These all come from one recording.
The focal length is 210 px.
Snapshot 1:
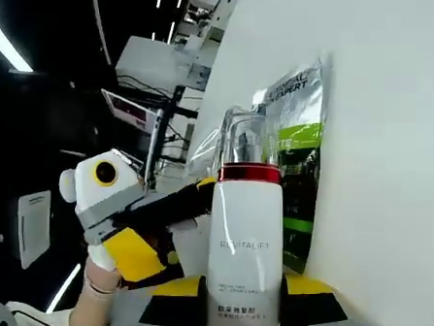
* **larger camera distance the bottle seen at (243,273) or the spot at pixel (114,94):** The spot at pixel (114,94).
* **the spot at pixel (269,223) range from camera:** 9 cm.
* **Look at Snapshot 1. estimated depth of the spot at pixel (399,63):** 7 cm.
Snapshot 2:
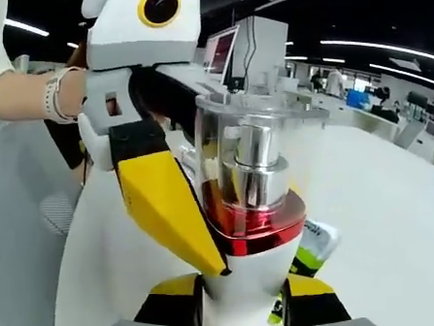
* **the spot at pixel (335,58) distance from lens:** 432 cm.
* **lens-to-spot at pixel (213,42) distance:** 82 cm.
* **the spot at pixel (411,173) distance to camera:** 41 cm.
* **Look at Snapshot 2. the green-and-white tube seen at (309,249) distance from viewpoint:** 20 cm.
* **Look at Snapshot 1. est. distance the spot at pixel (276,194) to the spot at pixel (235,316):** 6 cm.
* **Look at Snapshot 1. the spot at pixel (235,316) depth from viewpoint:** 8 cm.
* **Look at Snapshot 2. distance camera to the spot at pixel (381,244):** 19 cm.
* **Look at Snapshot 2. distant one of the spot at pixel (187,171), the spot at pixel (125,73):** The spot at pixel (187,171).
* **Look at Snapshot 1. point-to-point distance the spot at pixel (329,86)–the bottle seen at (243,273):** 14 cm.
